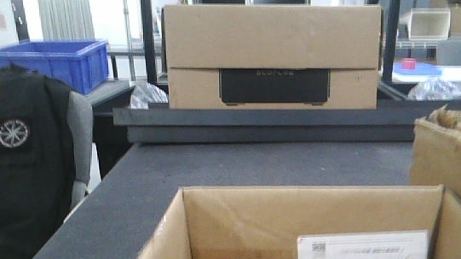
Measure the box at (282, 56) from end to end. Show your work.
Physical size ≈ 47.2 cm
Endpoints: (167, 56), (378, 56)
Size in pixels = 378 - 167 = 211 px
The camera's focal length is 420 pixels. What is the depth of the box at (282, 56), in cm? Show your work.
Depth = focal length × physical size / size in pixels = 420 × 47.2 / 211 = 94.0 cm
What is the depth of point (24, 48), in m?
1.611
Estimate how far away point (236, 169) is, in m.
0.804
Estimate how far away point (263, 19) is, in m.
0.911
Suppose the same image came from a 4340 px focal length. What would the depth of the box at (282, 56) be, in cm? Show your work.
Depth = focal length × physical size / size in pixels = 4340 × 47.2 / 211 = 970.8 cm
